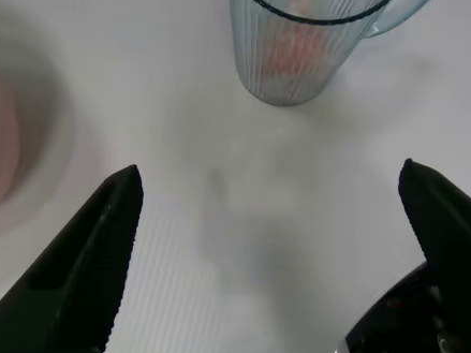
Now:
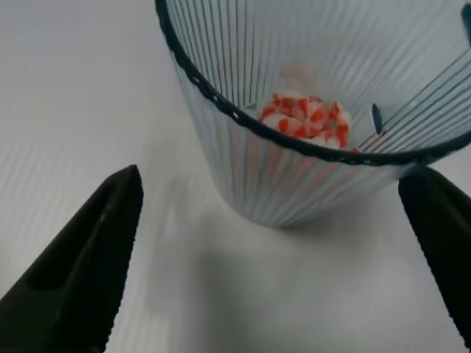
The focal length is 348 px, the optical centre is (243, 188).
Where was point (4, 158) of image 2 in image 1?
[99, 56]
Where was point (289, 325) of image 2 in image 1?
[289, 169]
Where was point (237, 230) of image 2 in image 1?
[257, 108]
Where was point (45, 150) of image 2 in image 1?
[126, 52]
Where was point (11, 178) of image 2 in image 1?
[104, 70]
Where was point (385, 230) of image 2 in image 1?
[358, 112]
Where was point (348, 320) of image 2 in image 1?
[328, 167]
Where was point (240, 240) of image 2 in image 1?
[259, 115]
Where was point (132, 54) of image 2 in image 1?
out of view
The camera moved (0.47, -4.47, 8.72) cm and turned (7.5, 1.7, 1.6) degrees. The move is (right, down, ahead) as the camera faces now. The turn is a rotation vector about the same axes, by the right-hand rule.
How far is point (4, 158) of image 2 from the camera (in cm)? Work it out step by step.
Same point in image 1: (99, 56)
Lens distortion: small
Without the rotation = (99, 56) rotated by (-7.5, -1.7, -1.6) degrees = (90, 109)
Disparity in x = 90 - 4 = 86 px
Pixels from centre = 90 - 243 = -153 px
Depth = (focal length * move right - pixels from centre * move ahead) / disparity = (348 * 0.47 - (-153) * 8.72) / 86 = (163.56 - (-1334.16)) / 86 = 1497.72 / 86 = 17.4 cm
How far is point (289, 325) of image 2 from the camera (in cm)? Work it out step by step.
Same point in image 1: (289, 169)
Lens distortion: small
Without the rotation = (289, 169) rotated by (-7.5, -1.7, -1.6) degrees = (279, 213)
Disparity in y = 213 - 325 = -112 px
Pixels from centre = 213 - 188 = 25 px
Depth = (focal length * move down - pixels from centre * move ahead) / disparity = (348 * (-4.47) - 25 * 8.72) / (-112) = (-1555.56 - 218) / (-112) = -1773.56 / (-112) = 15.8 cm
